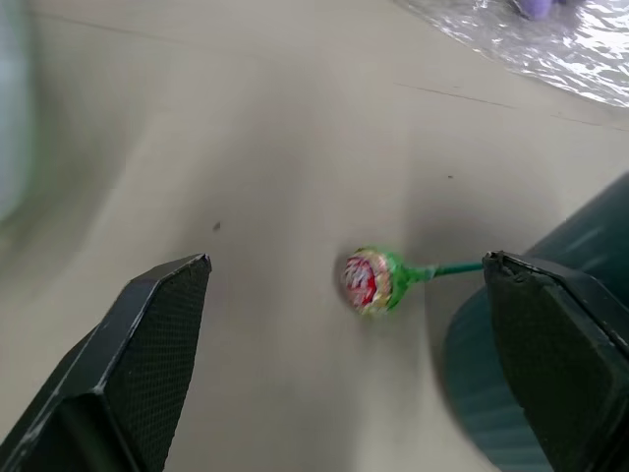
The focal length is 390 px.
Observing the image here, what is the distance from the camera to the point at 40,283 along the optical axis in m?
0.124

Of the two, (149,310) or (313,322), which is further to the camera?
(313,322)

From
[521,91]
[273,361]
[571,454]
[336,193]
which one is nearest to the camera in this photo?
[571,454]

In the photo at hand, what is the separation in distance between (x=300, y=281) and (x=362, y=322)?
0.027 m

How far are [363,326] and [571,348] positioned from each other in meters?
0.080

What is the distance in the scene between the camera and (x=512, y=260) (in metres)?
0.088

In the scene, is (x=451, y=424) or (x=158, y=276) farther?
(x=451, y=424)

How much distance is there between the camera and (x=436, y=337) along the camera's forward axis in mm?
145

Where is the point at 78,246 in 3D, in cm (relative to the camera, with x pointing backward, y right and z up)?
(-13.3, -8.0, -0.4)

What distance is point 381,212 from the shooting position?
0.167 m

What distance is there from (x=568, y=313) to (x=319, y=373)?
0.078 m

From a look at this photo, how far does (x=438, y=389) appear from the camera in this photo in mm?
136

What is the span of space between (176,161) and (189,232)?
0.118 feet

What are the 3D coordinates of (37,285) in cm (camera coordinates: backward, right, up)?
(-12.4, -8.8, -1.6)

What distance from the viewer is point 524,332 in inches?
3.15

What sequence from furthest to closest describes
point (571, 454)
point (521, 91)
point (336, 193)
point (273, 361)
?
point (521, 91), point (336, 193), point (273, 361), point (571, 454)

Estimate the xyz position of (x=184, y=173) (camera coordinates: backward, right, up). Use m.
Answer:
(-0.158, -0.051, 0.025)

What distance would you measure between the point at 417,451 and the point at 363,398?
2.4 centimetres

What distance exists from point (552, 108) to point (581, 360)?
0.727 ft

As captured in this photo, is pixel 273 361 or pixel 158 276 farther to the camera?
pixel 273 361

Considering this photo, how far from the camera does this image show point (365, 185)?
6.89 inches

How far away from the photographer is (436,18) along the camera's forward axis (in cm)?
25.9

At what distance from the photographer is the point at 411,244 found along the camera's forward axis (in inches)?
6.26
